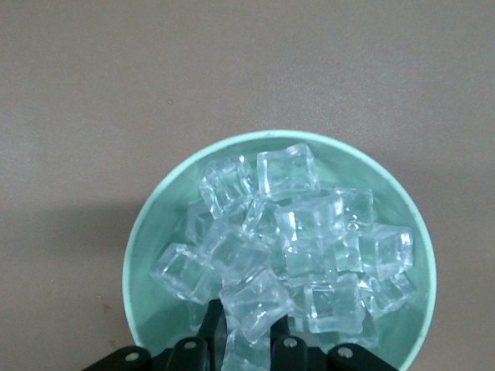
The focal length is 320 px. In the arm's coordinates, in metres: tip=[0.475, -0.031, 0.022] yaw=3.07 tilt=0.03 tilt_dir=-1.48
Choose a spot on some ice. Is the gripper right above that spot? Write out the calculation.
Ice: pixel (286, 171)
Going straight down, the gripper lands at: (247, 318)
Gap right in the image ≈ 0.020 m
Gap up in the image ≈ 0.074 m
Image right, in the arm's axes = (cos(yaw), sin(yaw)) = (cos(3.07), sin(3.07)) = (-0.997, 0.072)
Image up, in the arm's axes = (-sin(yaw), cos(yaw)) = (-0.072, -0.997)
Move = gap right × image right + gap up × image up = 0.020 × (-0.997, 0.072) + 0.074 × (-0.072, -0.997) = (-0.025, -0.072) m
Goal = tip + move = (0.475, -0.031) + (-0.025, -0.072) = (0.450, -0.103) m
Distance to move = √((-0.025)² + (-0.072)²) = 0.076 m
Lined up (within 0.02 m)? 0.076 ≥ 0.02, so no
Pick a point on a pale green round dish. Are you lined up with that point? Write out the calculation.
Pale green round dish: pixel (153, 312)
Going straight down, the gripper lands at: (247, 318)
Gap right in the image ≈ -0.043 m
Gap up in the image ≈ 0.010 m
Image right, in the arm's axes = (cos(yaw), sin(yaw)) = (cos(3.07), sin(3.07)) = (-0.997, 0.072)
Image up, in the arm's axes = (-sin(yaw), cos(yaw)) = (-0.072, -0.997)
Move = gap right × image right + gap up × image up = -0.043 × (-0.997, 0.072) + 0.010 × (-0.072, -0.997) = (0.042, -0.013) m
Goal = tip + move = (0.475, -0.031) + (0.042, -0.013) = (0.517, -0.044) m
Distance to move = √(0.042² + (-0.013)²) = 0.044 m
Lined up (within 0.02 m)? 0.044 ≥ 0.02, so no
